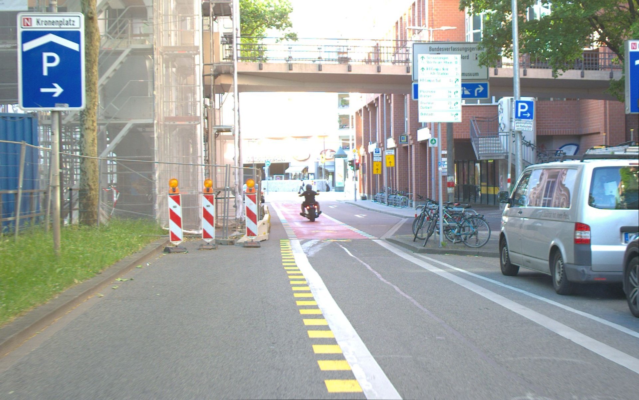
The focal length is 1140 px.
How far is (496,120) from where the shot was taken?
56.7m

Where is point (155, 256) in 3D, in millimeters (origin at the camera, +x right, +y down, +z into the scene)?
(-3208, 1199, 22610)

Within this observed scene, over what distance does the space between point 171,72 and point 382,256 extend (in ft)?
33.9

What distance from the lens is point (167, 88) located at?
31.0 meters

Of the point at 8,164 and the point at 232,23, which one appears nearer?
the point at 8,164

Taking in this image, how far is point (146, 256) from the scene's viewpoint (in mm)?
21830

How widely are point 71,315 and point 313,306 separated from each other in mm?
3113

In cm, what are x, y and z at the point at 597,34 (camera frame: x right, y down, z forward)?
(645, -369, 2627)

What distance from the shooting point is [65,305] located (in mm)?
13086

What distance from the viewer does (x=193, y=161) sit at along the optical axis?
104 feet

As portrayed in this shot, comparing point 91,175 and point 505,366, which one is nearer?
point 505,366

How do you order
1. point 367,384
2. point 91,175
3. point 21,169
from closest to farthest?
point 367,384, point 21,169, point 91,175

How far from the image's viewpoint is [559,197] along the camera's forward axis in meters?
16.5

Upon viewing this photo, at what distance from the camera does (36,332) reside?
431 inches

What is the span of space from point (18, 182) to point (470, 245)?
10.1 meters

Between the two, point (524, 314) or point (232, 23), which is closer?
point (524, 314)

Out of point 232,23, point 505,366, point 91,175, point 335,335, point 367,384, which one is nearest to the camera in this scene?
point 367,384

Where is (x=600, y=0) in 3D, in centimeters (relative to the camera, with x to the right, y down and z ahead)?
(644, -442, 2598)

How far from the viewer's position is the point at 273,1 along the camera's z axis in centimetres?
5816

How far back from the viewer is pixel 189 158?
104 ft

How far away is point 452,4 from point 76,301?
4526 centimetres

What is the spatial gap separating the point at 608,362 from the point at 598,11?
17187 millimetres

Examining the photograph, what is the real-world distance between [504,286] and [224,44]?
2460 centimetres
